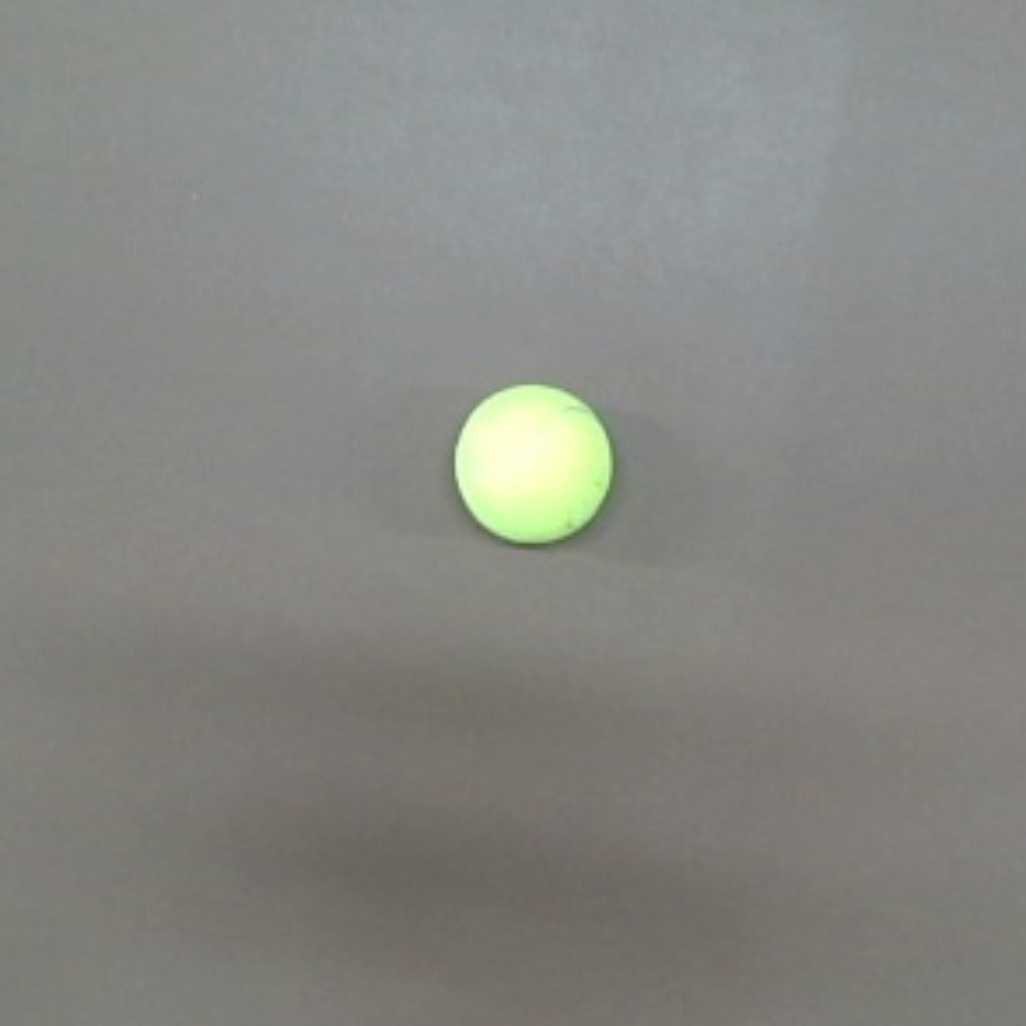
From the image, the width of the tennis ball is estimated at 6.4cm.
